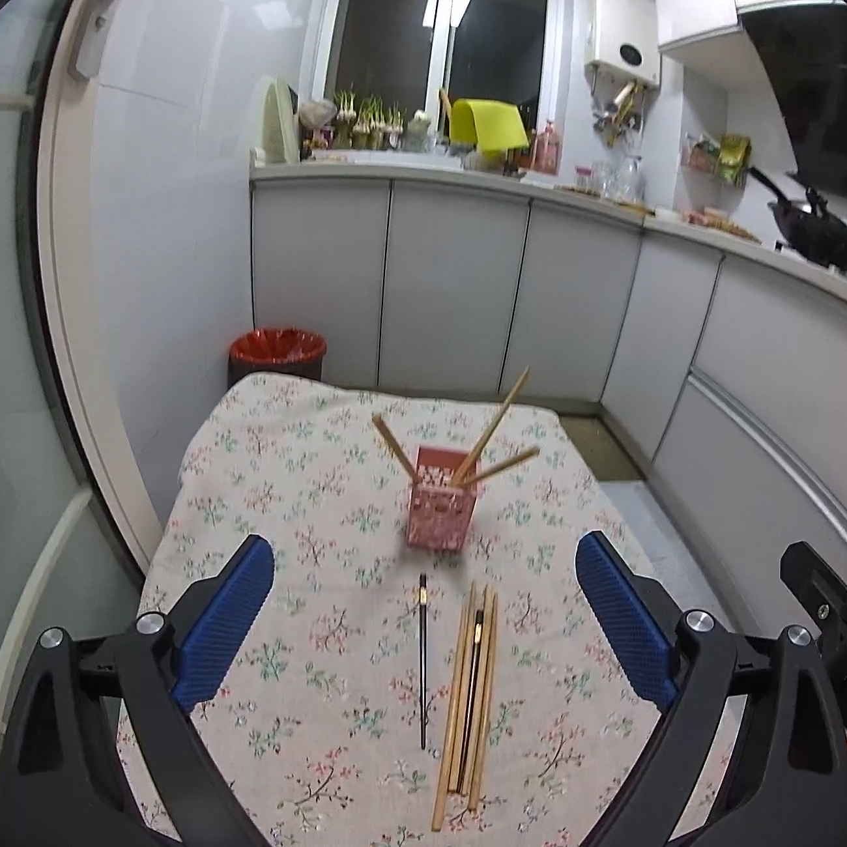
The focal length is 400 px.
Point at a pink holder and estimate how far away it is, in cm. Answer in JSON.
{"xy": [441, 510], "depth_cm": 41.9}
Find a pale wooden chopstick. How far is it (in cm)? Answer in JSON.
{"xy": [463, 621], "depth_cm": 37.3}
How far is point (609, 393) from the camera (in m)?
1.303
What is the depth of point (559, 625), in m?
0.372
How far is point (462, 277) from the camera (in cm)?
109.5
